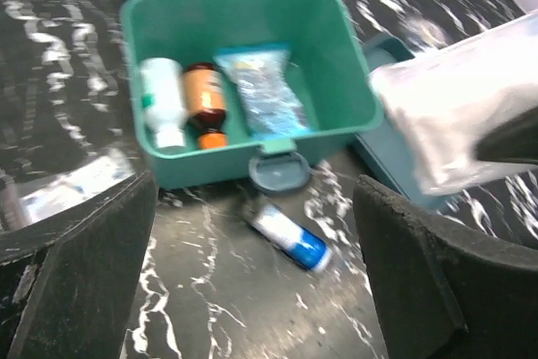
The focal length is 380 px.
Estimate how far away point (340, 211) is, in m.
0.435
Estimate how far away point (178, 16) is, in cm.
37.1
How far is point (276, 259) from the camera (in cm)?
40.0
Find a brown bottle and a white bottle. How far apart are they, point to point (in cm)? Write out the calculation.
Brown bottle: pixel (200, 78), depth ≈ 40.8 cm
White bottle: pixel (165, 113), depth ≈ 38.6 cm
Gap in the image plane ≈ 5.0 cm
Depth gap = 40.8 − 38.6 = 2.2 cm
Straight-line distance = √(gap in the image plane² + depth gap²) = √(5.0² + 2.2²) = 5.5 cm
